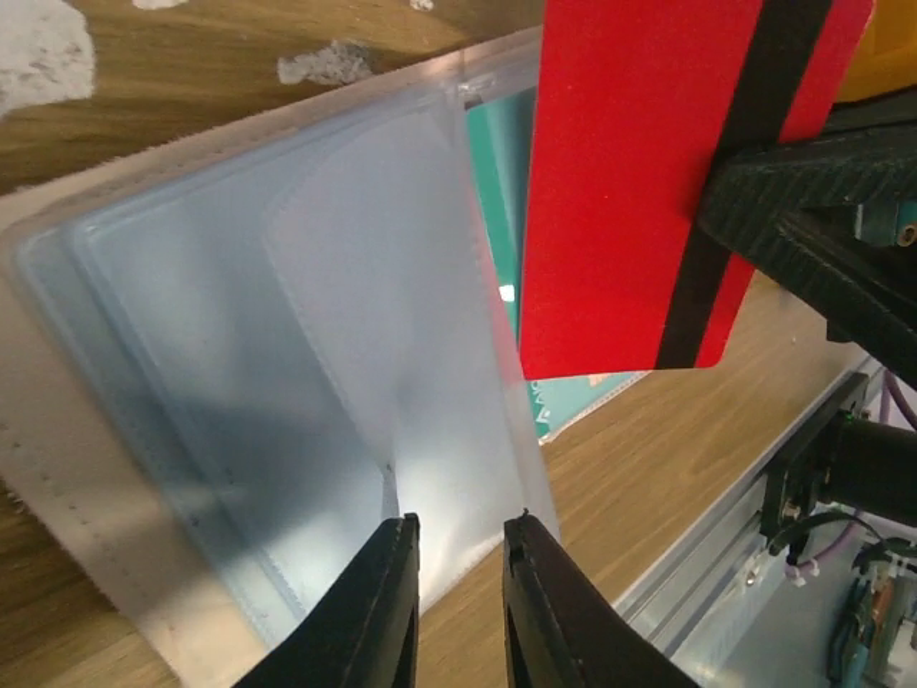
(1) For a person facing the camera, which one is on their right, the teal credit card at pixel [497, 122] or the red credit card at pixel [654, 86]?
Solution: the teal credit card
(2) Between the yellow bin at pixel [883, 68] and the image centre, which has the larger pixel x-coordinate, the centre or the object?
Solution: the object
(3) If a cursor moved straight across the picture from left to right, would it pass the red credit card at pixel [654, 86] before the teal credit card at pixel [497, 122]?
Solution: no
